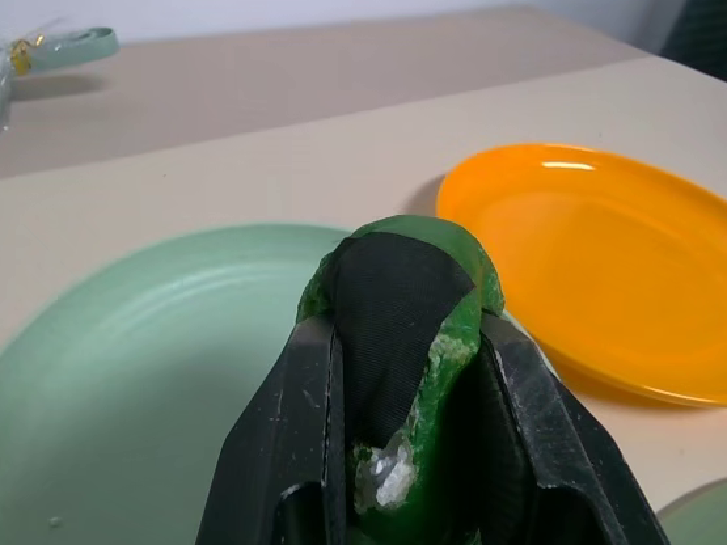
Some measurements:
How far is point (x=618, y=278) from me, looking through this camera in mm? 279 mm
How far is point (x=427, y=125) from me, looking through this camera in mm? 398 mm
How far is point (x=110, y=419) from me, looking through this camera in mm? 179 mm
